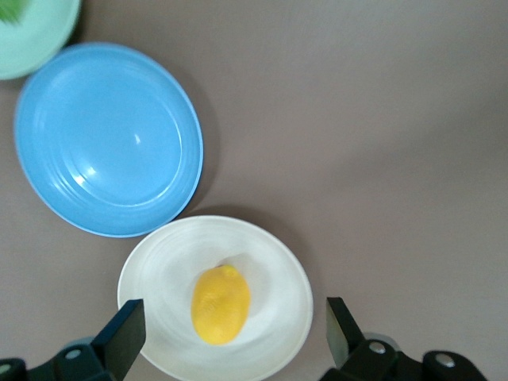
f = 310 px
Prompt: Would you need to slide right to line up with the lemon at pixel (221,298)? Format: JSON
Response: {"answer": false}

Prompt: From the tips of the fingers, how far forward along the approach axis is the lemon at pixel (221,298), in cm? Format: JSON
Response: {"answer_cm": 13.2}

